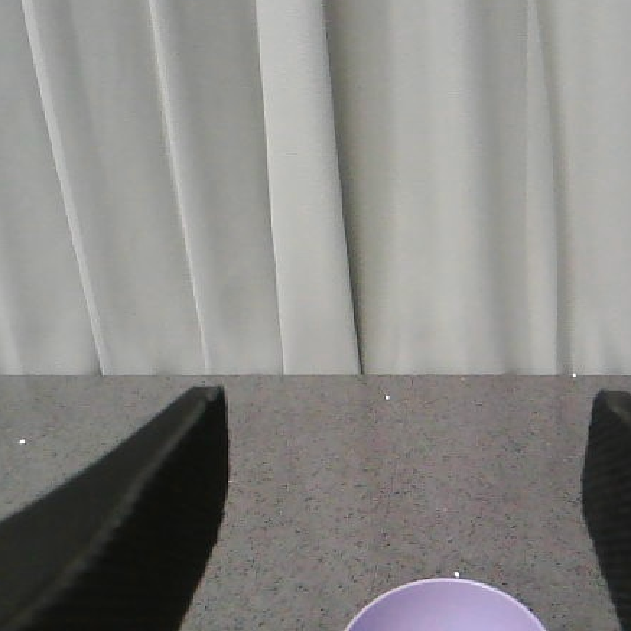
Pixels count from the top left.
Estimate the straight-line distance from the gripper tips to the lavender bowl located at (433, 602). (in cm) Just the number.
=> 40.8
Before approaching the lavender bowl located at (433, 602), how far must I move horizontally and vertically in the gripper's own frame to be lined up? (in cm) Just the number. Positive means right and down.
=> 1.6, 31.3
